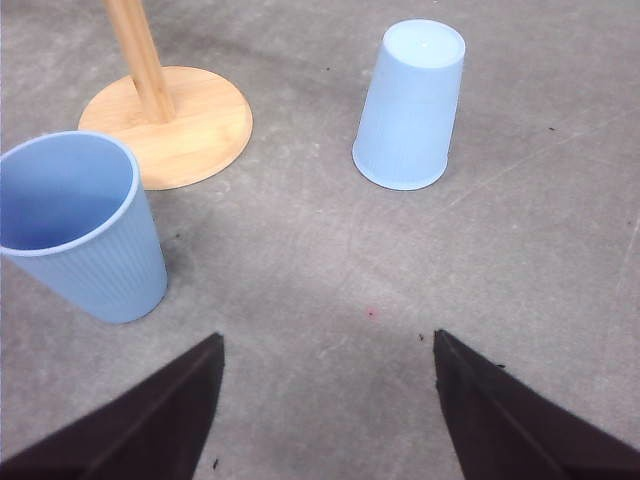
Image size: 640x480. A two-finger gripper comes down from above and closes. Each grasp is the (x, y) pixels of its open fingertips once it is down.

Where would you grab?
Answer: [[358, 77], [472, 96]]

